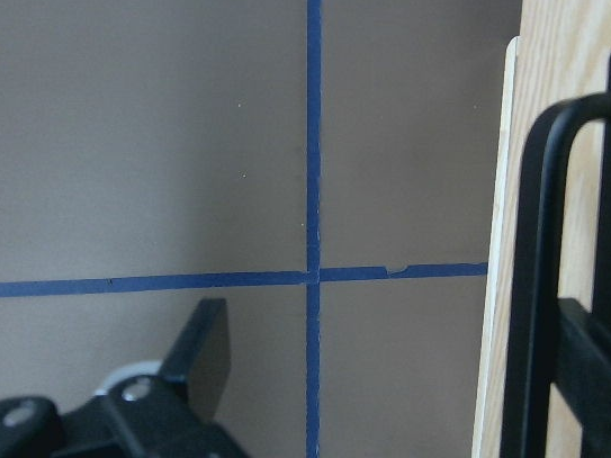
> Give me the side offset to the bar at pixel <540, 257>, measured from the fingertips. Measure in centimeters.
right by 3.8
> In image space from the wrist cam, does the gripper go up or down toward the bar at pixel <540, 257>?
up
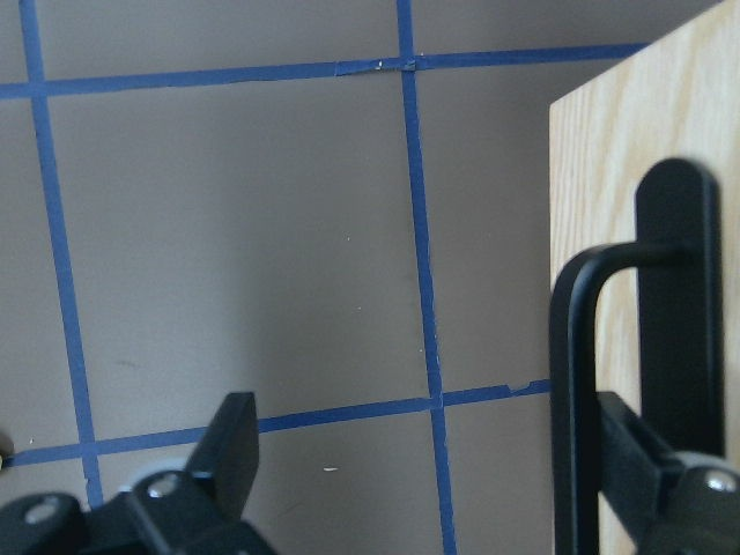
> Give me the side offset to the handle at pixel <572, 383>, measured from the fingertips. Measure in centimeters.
right by 3.7
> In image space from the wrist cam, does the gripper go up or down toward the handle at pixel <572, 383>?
up
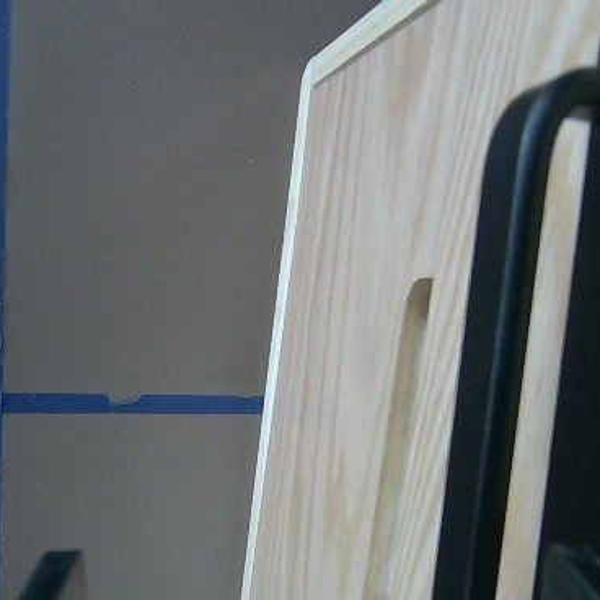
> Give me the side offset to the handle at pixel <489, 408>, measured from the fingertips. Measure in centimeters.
right by 3.1
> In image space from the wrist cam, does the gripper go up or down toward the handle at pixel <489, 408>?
up
